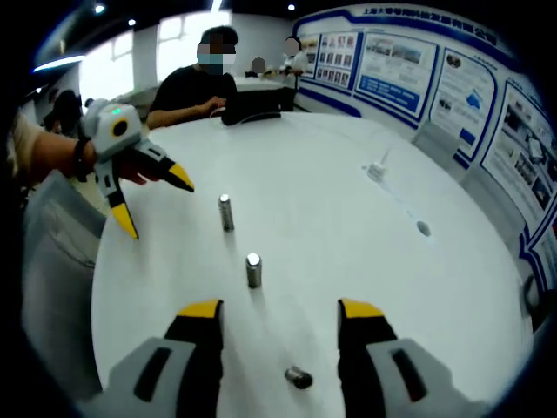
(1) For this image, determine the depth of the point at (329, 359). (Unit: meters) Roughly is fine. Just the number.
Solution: 0.14
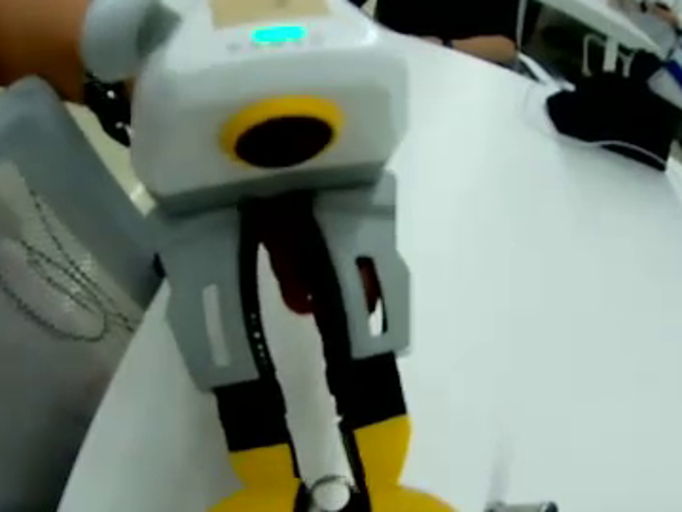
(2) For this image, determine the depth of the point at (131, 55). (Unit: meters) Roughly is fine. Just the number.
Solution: 0.08
